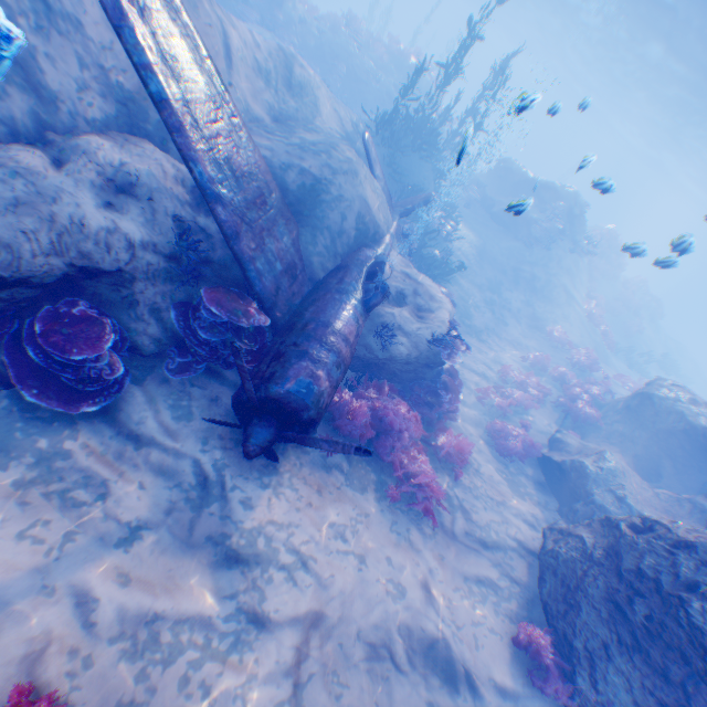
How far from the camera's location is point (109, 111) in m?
6.27

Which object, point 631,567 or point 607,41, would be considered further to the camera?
point 607,41

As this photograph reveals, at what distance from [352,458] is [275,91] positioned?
10.4m

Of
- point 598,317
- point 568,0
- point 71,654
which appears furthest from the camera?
point 568,0

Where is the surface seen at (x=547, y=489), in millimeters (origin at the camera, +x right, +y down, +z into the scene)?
(5746, 4043, 10477)

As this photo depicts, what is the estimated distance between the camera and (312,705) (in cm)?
426

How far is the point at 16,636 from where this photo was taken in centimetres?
333

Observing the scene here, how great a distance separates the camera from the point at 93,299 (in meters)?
5.32

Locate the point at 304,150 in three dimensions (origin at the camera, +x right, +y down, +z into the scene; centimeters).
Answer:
(-124, -510, 890)

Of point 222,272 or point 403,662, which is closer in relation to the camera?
point 403,662

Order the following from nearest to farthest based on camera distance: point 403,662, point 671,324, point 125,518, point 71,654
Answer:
point 71,654
point 125,518
point 403,662
point 671,324

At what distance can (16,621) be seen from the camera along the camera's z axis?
11.1 feet

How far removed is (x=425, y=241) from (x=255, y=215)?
1128cm

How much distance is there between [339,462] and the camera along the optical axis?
697cm

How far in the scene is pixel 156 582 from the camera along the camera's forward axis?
4215 mm

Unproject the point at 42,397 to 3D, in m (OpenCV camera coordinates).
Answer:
(-3.98, 0.56, 4.52)

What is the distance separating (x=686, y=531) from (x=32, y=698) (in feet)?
28.4

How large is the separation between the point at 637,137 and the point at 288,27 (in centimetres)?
4643

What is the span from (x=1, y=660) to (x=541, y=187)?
90.9 ft

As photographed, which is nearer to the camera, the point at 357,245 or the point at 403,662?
the point at 403,662

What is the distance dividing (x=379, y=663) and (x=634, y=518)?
5247 mm

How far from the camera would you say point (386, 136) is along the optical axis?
15195 mm

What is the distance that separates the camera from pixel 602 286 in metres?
27.9
